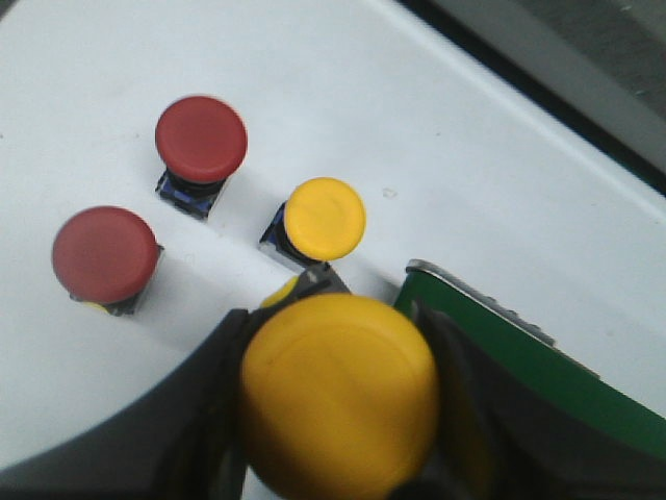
Estimate the red button located at [200, 132]'s real width, not how big it looks in the image. Measure in m. -> 0.037
What depth would a depth sensor at the camera report for the red button located at [200, 132] in m? -> 0.219
Depth of the yellow button located at [325, 213] from the viewer in m? -> 0.229
